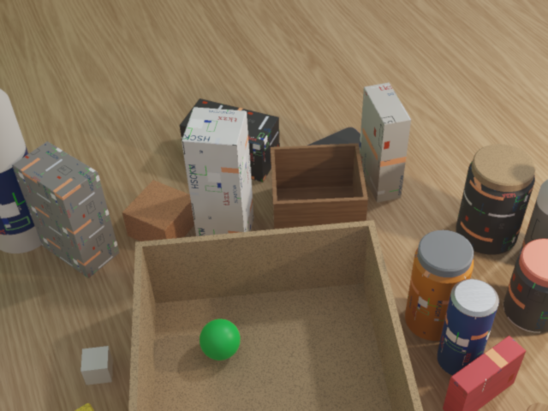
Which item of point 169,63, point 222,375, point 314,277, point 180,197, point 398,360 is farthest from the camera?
point 169,63

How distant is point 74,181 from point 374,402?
1.515 feet

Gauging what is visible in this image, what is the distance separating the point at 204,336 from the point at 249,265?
0.366ft

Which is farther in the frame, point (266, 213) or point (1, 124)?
point (266, 213)

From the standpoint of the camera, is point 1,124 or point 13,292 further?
point 13,292

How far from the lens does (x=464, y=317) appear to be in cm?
84.4

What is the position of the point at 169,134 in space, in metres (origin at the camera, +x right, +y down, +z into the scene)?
(-0.174, -0.118, 1.266)

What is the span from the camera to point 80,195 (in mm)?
965

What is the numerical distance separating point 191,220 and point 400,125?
33.0cm

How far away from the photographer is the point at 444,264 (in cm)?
87.1

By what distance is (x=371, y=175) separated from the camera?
44.99 inches

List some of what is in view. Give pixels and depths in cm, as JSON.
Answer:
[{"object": "can", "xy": [467, 324], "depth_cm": 85.0}]

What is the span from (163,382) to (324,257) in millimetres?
257

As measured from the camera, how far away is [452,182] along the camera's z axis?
116.8cm

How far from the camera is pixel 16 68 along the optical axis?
1.410 metres

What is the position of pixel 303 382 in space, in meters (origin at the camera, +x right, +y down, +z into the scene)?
(0.036, 0.217, 0.929)

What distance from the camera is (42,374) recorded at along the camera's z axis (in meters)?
0.951

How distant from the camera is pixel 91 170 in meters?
0.972
